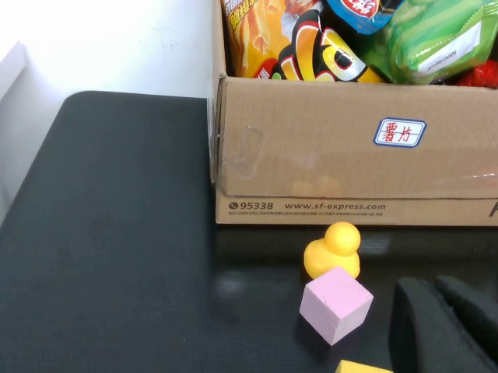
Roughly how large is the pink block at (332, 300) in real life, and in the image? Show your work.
True size ≈ 4.9 cm
Endpoints: (313, 280), (357, 326)
Apparent size = √((357 − 313)² + (326 − 280)²) = 64 px
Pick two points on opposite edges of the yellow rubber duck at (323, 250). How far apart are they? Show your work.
True size ≈ 4.3 cm
Endpoints: (305, 250), (356, 250)
Apparent size = 356 − 305 = 51 px
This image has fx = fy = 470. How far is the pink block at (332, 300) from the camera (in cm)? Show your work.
Distance = focal length × true size / apparent size = 470 × 4.9 / 64 = 36.0 cm
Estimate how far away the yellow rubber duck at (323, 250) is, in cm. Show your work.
Distance = focal length × true size / apparent size = 470 × 4.3 / 51 = 39.6 cm
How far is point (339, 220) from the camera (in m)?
0.45
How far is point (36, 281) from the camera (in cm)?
37.7
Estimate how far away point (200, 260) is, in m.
0.41
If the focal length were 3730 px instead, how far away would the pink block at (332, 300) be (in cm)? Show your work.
Distance = focal length × true size / apparent size = 3730 × 4.9 / 64 = 285.6 cm
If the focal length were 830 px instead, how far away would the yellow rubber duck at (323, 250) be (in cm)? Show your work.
Distance = focal length × true size / apparent size = 830 × 4.3 / 51 = 70.0 cm
